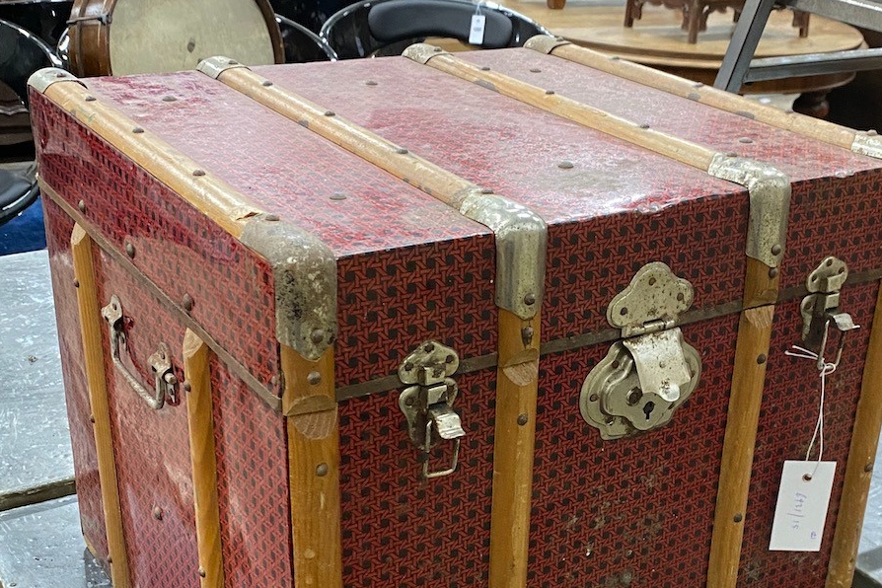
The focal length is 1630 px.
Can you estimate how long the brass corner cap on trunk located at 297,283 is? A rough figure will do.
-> 0.1 meters
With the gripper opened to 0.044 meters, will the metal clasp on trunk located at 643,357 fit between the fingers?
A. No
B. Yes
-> A
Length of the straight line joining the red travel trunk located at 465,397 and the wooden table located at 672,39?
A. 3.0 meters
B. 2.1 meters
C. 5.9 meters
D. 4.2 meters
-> A
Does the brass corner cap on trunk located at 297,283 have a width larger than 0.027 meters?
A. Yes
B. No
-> A
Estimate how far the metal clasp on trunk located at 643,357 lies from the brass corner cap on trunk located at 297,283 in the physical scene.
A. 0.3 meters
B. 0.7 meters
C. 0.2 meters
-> A
